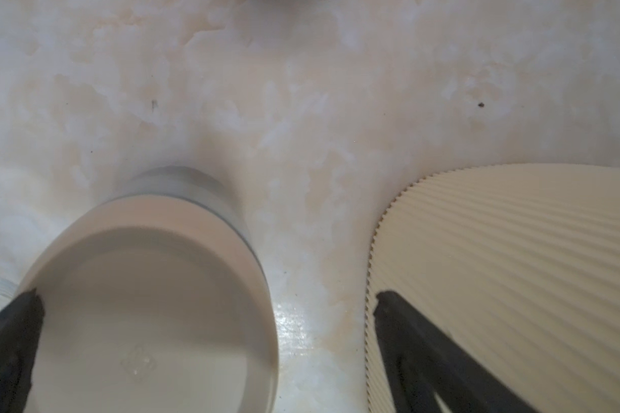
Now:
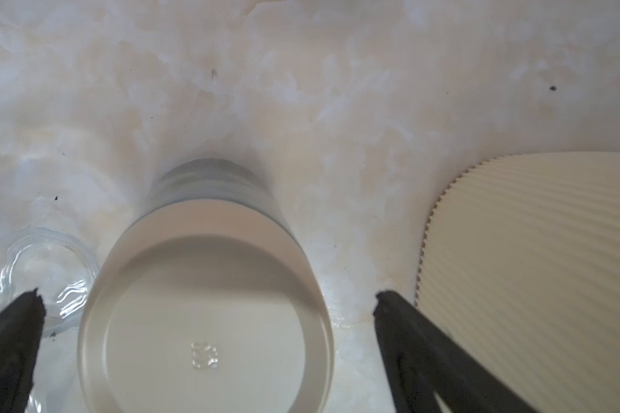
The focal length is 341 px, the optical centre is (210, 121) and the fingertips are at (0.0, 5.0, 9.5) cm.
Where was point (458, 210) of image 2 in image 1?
[401, 228]
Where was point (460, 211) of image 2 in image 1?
[403, 229]
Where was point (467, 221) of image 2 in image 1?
[405, 240]
